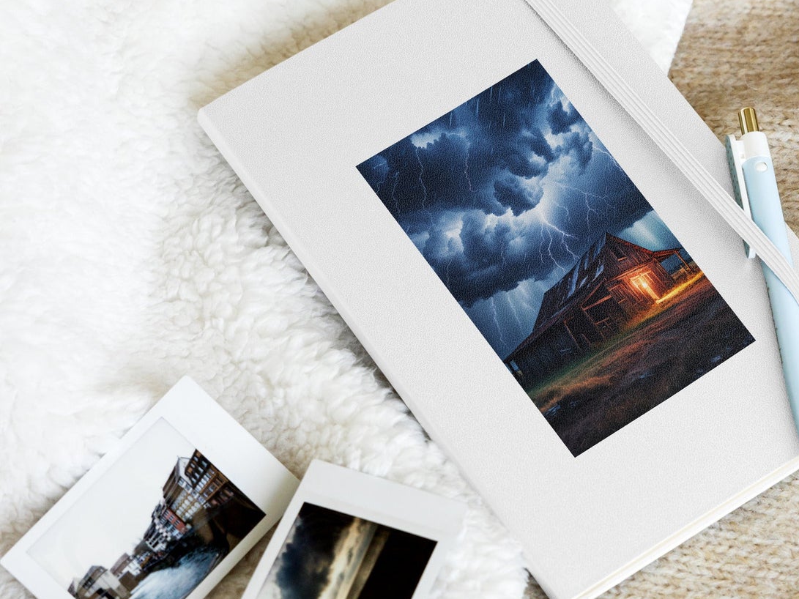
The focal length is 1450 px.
(1) Wider than 70 mm? I mean the notebook cover at 537,263.
A) Yes B) No
Solution: A)
(2) How far does the camera sit from the notebook cover at 537,263?
A) 213 mm B) 330 mm C) 512 mm D) 794 mm
Solution: C)
(3) Tell me the width of the pen clip at 739,181 in the real world. [millimeters] No need to be exact.
Solution: 5 mm
(4) Longest visible extent of the pen clip at 739,181?
A) 45 mm B) 11 mm C) 90 mm D) 23 mm
Solution: A)
(5) What is the true length of the notebook cover at 537,263, not its size in pixels?
A) 217 mm B) 952 mm C) 356 mm D) 582 mm
Solution: A)
